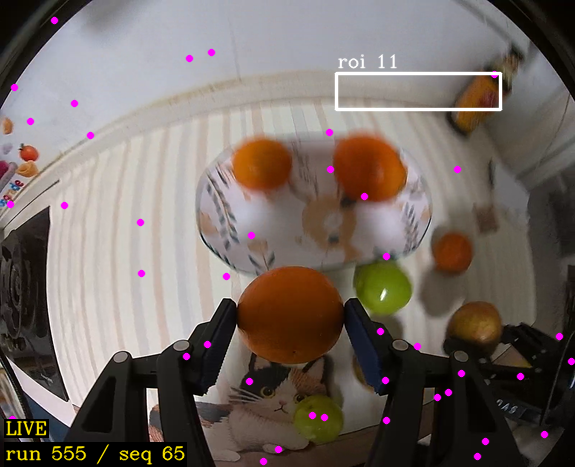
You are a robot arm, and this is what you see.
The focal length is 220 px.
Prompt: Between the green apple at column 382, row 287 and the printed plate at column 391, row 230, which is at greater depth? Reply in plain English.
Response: Of the green apple at column 382, row 287 and the printed plate at column 391, row 230, the more remote from the camera is the printed plate.

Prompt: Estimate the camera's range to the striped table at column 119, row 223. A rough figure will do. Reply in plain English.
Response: The estimated depth of the striped table at column 119, row 223 from the camera is 25 centimetres.

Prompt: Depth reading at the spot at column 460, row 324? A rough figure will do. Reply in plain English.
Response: The depth at the spot at column 460, row 324 is 16 centimetres.

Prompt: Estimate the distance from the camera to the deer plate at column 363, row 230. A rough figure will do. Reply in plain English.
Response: The depth at the deer plate at column 363, row 230 is 25 centimetres.

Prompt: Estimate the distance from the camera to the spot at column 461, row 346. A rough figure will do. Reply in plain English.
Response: The distance between the lens and the spot at column 461, row 346 is 14 centimetres.

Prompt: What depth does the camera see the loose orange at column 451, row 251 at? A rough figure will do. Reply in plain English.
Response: In this image, the depth of the loose orange at column 451, row 251 is roughly 21 centimetres.

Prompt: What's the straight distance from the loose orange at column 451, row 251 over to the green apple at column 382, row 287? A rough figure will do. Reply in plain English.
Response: The vector from the loose orange at column 451, row 251 to the green apple at column 382, row 287 has a length of 11 centimetres.

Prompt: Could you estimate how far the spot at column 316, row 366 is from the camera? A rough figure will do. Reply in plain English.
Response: The z-distance from the camera to the spot at column 316, row 366 is 23 centimetres.

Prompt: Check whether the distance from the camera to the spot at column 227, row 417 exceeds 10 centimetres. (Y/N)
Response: Y

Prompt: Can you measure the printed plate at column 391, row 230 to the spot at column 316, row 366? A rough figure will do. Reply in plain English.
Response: Going straight from the printed plate at column 391, row 230 to the spot at column 316, row 366 covers 19 centimetres.

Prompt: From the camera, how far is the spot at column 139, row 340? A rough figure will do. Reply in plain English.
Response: In this image, the depth of the spot at column 139, row 340 is roughly 22 centimetres.

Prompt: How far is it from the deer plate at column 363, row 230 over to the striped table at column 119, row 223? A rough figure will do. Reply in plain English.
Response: The straight-line distance between the deer plate at column 363, row 230 and the striped table at column 119, row 223 is 33 centimetres.

